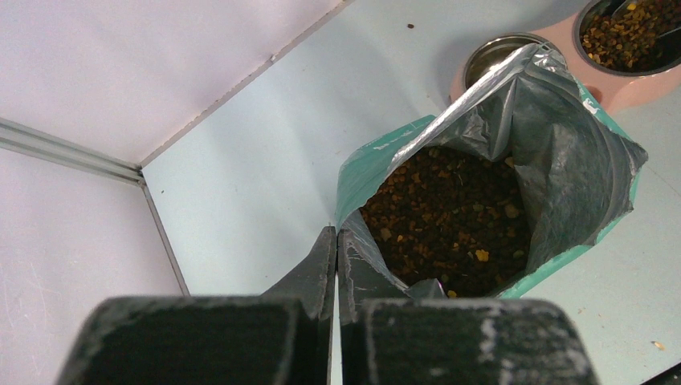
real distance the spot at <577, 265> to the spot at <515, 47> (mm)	308
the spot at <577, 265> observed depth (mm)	441
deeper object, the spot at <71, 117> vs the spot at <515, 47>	spot at <71, 117>
